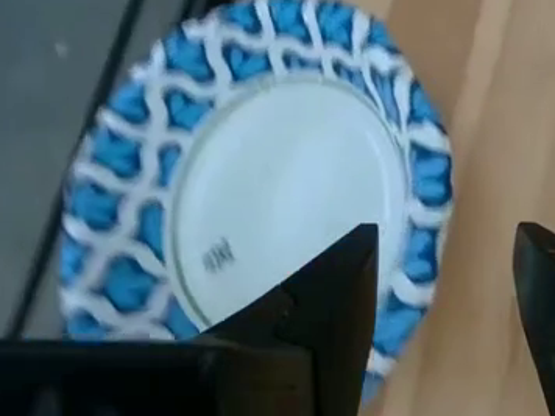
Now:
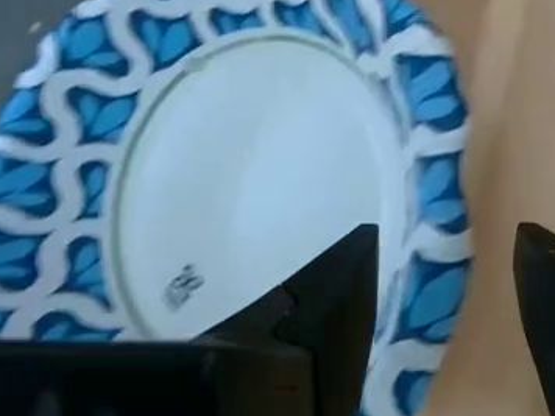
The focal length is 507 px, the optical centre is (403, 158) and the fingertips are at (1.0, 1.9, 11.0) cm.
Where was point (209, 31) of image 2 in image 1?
[280, 64]
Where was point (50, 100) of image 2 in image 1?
[150, 93]
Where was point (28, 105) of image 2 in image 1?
[135, 94]
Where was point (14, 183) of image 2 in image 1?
[113, 151]
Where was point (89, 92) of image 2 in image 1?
[179, 92]
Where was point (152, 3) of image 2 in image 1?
[241, 36]
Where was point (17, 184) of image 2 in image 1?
[115, 152]
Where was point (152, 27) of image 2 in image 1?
[237, 53]
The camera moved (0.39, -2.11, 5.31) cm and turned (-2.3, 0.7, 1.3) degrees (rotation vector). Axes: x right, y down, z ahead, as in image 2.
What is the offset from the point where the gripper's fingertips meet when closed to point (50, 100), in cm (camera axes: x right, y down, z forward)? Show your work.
Match in image 1: (150, 93)
Lens distortion: small
Without the rotation = (150, 93) rotated by (2.3, -0.7, -1.3) degrees = (139, 78)
Disparity in x = 139 - 50 = 89 px
Pixels from centre = 139 - 403 = -264 px
Depth = (focal length * move right - pixels from centre * move ahead) / disparity = (507 * 0.39 - (-264) * 5.31) / 89 = (197.73 - (-1401.84)) / 89 = 1599.57 / 89 = 18.0 cm
Right of the camera ~ -12.7 cm
Down from the camera ~ -2.1 cm
Offset = (right, down, depth) - fingertips = (-12.7, -2.1, 18.0) - (1.0, 1.9, 11.0) = (-13.7, -4.0, 7.0) cm
Between the fingers? no
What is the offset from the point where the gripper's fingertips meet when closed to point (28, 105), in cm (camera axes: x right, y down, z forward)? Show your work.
Match in image 1: (135, 94)
Lens distortion: small
Without the rotation = (135, 94) rotated by (2.3, -0.7, -1.3) degrees = (124, 79)
Disparity in x = 124 - 28 = 96 px
Pixels from centre = 124 - 403 = -279 px
Depth = (focal length * move right - pixels from centre * move ahead) / disparity = (507 * 0.39 - (-279) * 5.31) / 96 = (197.73 - (-1481.49)) / 96 = 1679.22 / 96 = 17.5 cm
Right of the camera ~ -13.1 cm
Down from the camera ~ -1.9 cm
Offset = (right, down, depth) - fingertips = (-13.1, -1.9, 17.5) - (1.0, 1.9, 11.0) = (-14.1, -3.8, 6.5) cm
Between the fingers? no
